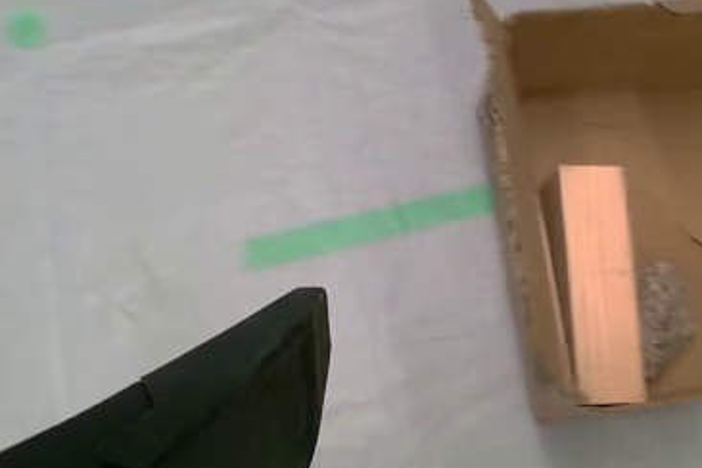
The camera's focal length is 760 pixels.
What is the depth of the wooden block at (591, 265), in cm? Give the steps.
True size ≈ 12.3 cm
Endpoints: (580, 167), (608, 403)
Size in pixels = √((608 - 580)² + (403 - 167)²) = 238 px
Depth = focal length · true size / size in pixels = 760 · 12.3 / 238 = 39.3 cm
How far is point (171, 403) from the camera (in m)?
0.07
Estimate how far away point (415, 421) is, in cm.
42.3
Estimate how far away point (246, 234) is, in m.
0.45
